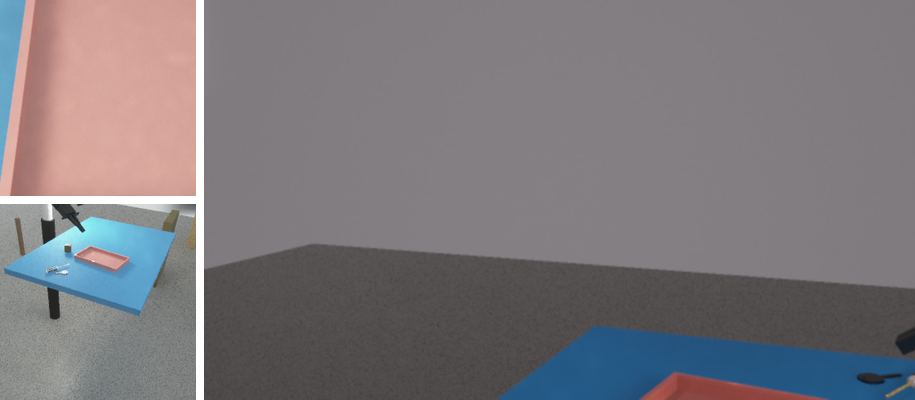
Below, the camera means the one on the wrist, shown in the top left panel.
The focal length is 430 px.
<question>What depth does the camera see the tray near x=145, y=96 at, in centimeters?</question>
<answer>I'd say 24.7cm.</answer>
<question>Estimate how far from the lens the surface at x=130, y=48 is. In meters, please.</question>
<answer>Roughly 0.263m from the viewpoint.</answer>
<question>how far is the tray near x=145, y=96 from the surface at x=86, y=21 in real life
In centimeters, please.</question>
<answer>About 6.3cm, straight-line.</answer>
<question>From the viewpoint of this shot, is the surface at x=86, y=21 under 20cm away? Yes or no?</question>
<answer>no</answer>
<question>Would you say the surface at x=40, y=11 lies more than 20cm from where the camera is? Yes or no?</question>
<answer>yes</answer>
